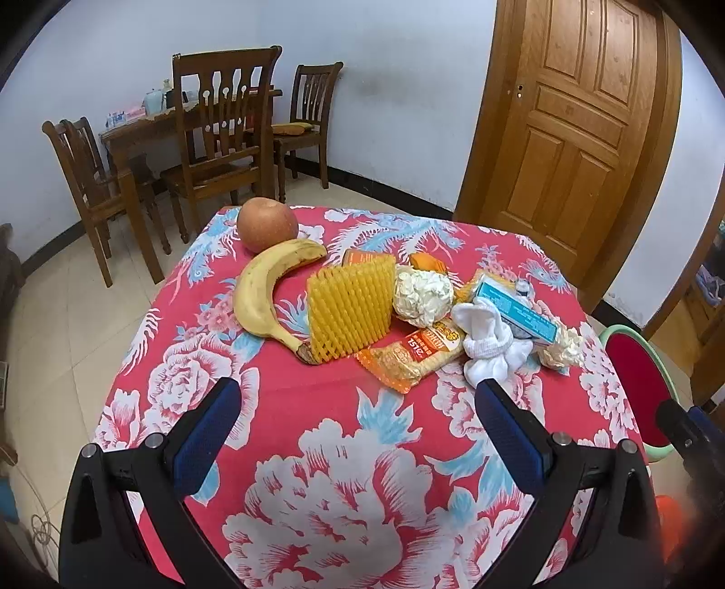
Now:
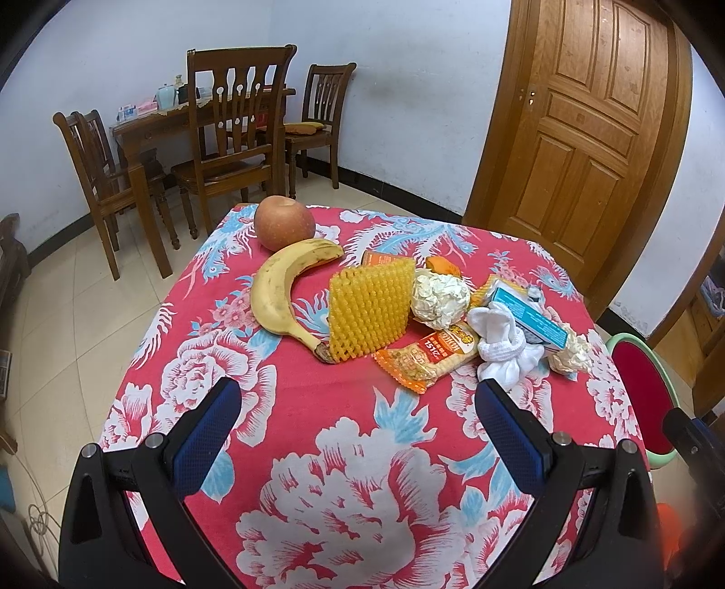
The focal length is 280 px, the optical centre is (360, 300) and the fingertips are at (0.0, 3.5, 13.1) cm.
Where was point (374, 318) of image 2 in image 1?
[355, 317]
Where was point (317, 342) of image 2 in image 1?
[299, 343]
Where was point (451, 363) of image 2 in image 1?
[436, 361]
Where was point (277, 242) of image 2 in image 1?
[260, 244]
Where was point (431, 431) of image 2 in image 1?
[416, 431]
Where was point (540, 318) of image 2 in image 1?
[528, 313]
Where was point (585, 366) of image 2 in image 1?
[576, 360]
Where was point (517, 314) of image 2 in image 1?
[503, 309]
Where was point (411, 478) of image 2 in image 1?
[396, 479]
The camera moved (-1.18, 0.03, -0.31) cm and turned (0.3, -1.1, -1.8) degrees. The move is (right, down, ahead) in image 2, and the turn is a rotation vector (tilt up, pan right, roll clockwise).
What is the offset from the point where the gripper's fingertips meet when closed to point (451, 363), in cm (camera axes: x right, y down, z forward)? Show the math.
In image 1: (436, 361)
Lens distortion: too large to triangulate
Estimated depth ~ 22.2 cm
Right of the camera ~ 7.7 cm
Down from the camera ~ 5.3 cm
From the fingertips = (right, down, depth) - fingertips = (7.7, 5.3, 22.2) - (0.0, 3.5, 13.1) = (7.7, 1.8, 9.1) cm
Between the fingers? no
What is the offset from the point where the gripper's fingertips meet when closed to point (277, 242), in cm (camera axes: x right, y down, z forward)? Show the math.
In image 1: (260, 244)
Lens distortion: small
With the camera's turn undone = (260, 244) rotated by (-0.3, 1.1, 1.8) degrees = (268, 243)
Disparity in x = 268 - 277 = -9 px, too small to triangulate
Estimated depth ~ 30.9 cm
Right of the camera ~ -9.6 cm
Down from the camera ~ -6.7 cm
From the fingertips = (right, down, depth) - fingertips = (-9.6, -6.7, 30.9) - (0.0, 3.5, 13.1) = (-9.6, -10.2, 17.8) cm
Between the fingers? no
